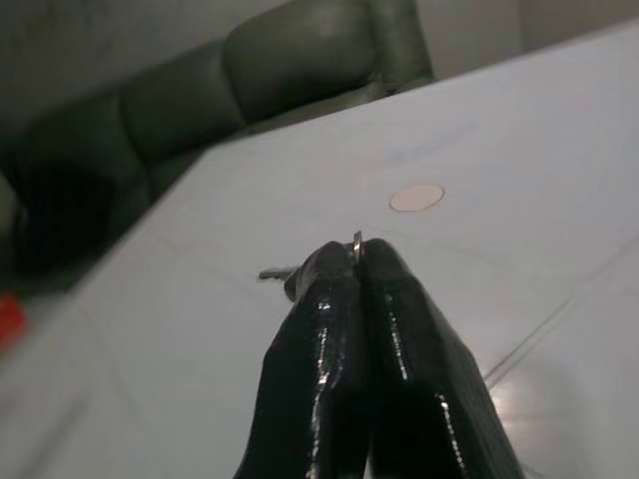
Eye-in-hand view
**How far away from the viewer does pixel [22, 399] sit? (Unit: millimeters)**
314 mm

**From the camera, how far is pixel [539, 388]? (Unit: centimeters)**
17.9 cm

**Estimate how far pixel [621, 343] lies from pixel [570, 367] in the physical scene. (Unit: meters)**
0.026 m

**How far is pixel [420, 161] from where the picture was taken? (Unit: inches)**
16.9 in

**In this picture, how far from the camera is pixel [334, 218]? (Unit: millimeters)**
387 mm

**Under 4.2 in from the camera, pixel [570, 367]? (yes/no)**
no

